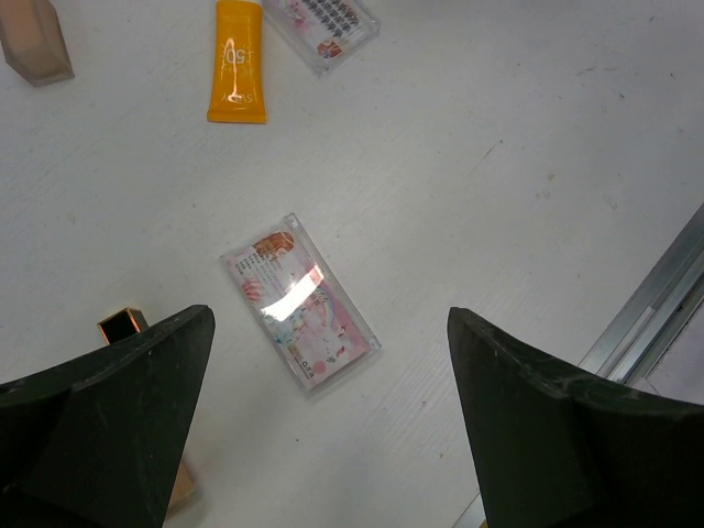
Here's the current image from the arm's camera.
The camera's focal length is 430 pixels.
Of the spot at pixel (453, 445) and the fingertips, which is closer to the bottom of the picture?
the spot at pixel (453, 445)

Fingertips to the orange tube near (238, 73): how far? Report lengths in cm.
25.4

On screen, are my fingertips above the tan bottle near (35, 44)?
no

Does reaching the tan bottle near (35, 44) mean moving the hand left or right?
left

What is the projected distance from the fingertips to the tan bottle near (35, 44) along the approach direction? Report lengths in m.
0.236

